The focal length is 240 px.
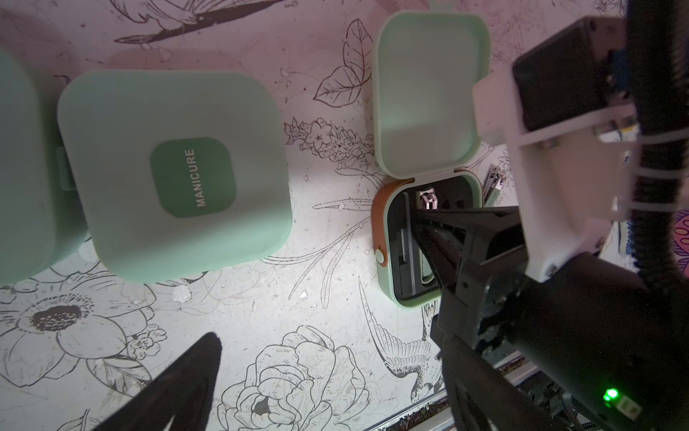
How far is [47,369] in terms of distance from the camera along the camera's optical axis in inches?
5.90

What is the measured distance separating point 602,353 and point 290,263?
0.560 feet

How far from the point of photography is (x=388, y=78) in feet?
0.646

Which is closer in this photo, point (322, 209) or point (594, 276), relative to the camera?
point (594, 276)

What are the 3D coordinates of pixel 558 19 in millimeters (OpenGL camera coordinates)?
(238, 189, -253)

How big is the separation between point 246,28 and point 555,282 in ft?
0.723

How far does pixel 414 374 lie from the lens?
0.844ft

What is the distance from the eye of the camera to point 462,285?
0.116 m

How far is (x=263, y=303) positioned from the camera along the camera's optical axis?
0.625 feet

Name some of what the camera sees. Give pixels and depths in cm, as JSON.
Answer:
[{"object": "closed case marked MANICURE", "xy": [174, 175], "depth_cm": 13.4}, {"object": "flower-printed table", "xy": [261, 298], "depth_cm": 18.9}, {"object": "open mint-green rounded-square plastic case", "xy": [388, 283], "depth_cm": 21.3}]

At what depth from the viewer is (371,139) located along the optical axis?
7.91 inches

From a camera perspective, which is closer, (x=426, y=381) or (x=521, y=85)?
(x=521, y=85)

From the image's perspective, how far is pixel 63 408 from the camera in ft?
0.511

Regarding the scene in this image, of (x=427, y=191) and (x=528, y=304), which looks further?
(x=427, y=191)

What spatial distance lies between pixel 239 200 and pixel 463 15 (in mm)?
241

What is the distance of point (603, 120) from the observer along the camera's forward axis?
85 mm

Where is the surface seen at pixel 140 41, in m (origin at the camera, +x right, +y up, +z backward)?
(-0.113, 0.094, -0.142)

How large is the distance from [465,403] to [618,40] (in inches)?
5.17
